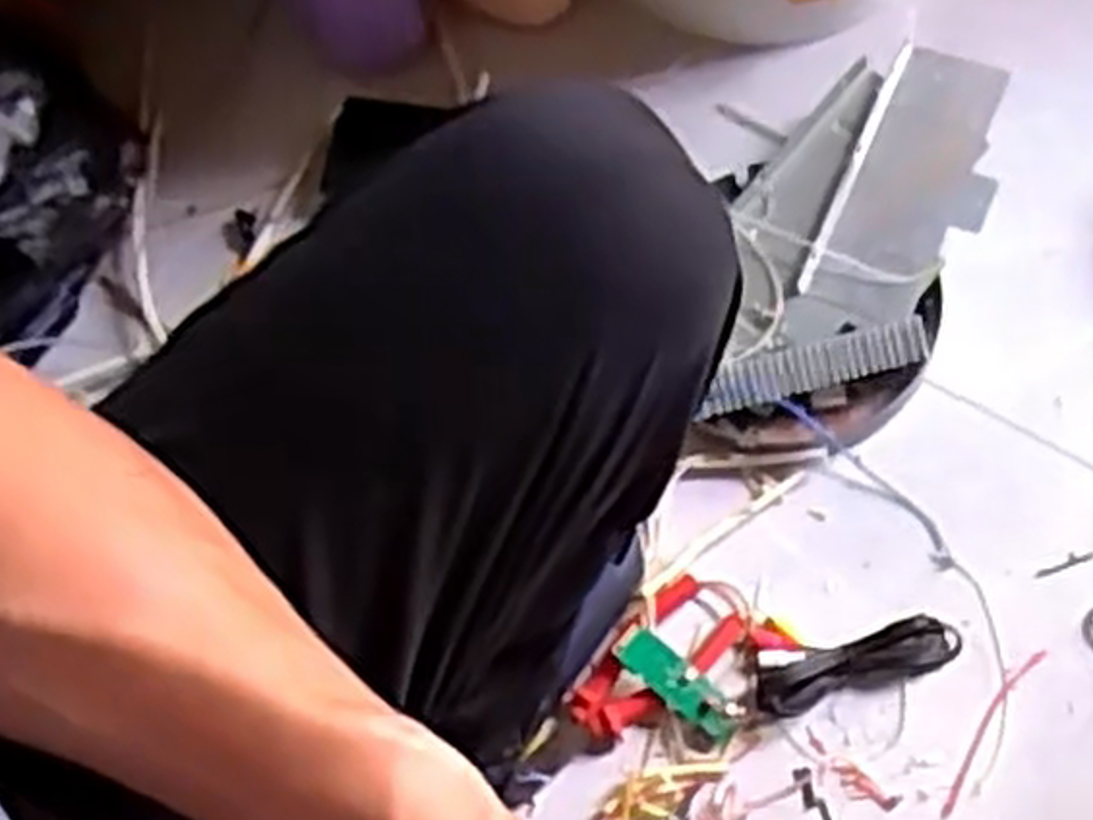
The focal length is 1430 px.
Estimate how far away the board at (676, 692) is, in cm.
83.0
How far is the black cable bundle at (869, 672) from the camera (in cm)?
84.0
